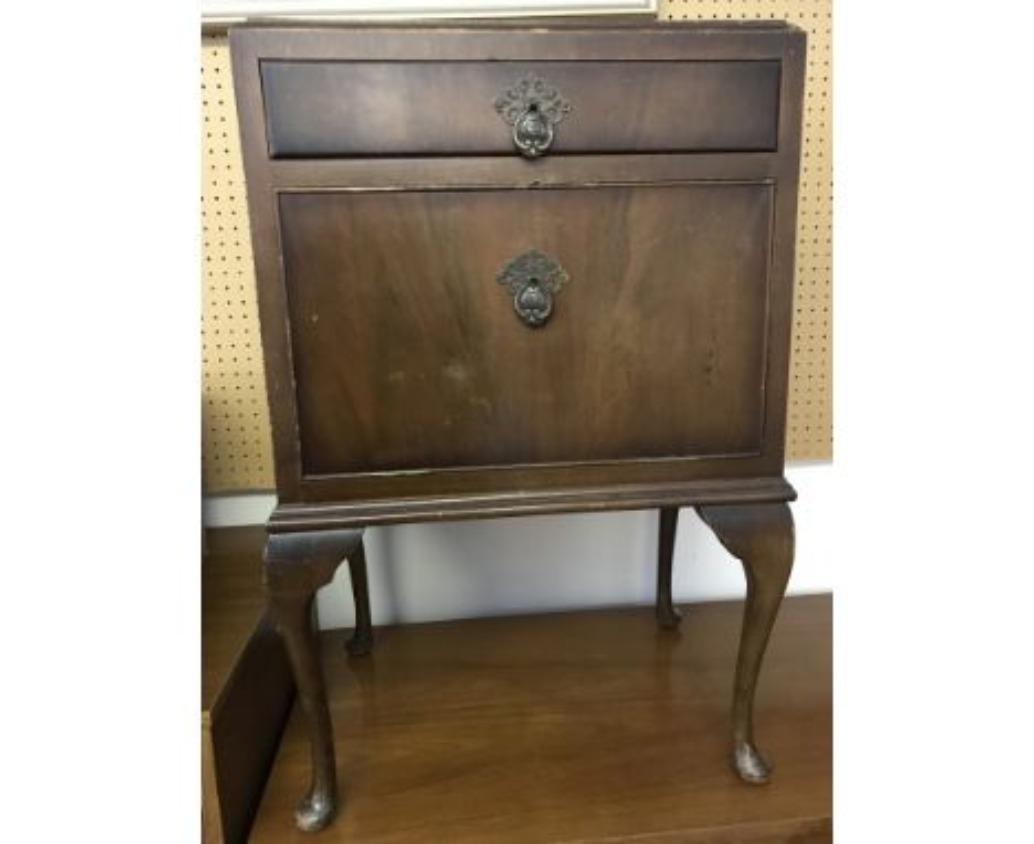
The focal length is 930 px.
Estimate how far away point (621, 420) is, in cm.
81.8
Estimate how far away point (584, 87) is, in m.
0.753
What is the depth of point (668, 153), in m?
0.770
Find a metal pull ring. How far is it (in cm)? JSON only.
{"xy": [531, 113], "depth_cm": 74.9}
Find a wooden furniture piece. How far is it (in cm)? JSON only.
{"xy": [522, 294], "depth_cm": 78.2}
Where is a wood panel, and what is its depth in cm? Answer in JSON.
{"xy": [507, 374], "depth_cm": 79.6}
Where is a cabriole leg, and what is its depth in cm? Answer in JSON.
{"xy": [301, 646], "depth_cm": 82.5}
